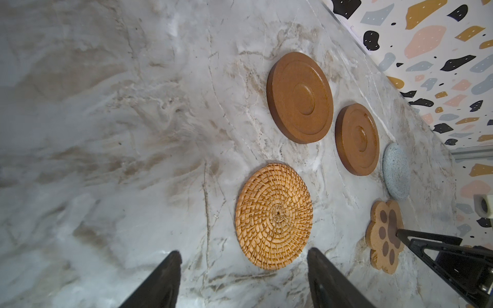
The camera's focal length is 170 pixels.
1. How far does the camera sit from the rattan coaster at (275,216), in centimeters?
18.9cm, roughly.
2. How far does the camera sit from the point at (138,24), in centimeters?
14.4cm, roughly.
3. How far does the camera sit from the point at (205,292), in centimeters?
15.2cm, roughly.
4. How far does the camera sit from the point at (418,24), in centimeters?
30.6cm, roughly.
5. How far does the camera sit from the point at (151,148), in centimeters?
14.1cm, roughly.
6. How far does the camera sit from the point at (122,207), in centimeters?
12.9cm, roughly.
